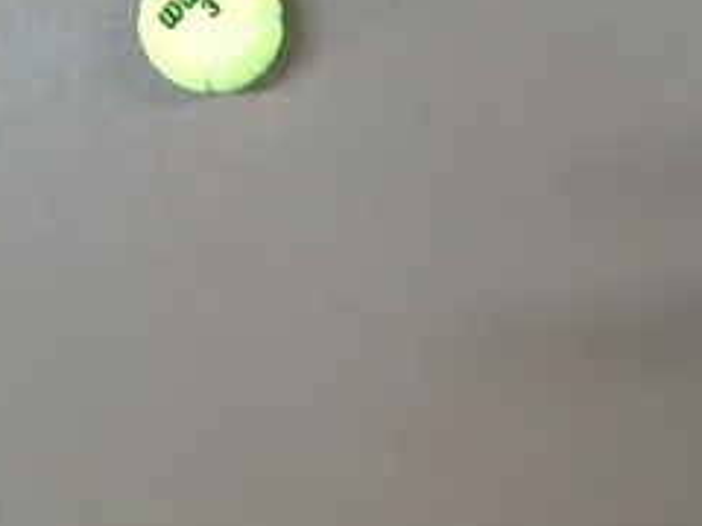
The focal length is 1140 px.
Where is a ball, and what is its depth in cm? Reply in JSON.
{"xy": [212, 27], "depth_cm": 52.3}
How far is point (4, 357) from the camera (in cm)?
60.9
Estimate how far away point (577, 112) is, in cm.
58.7
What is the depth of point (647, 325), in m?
0.604
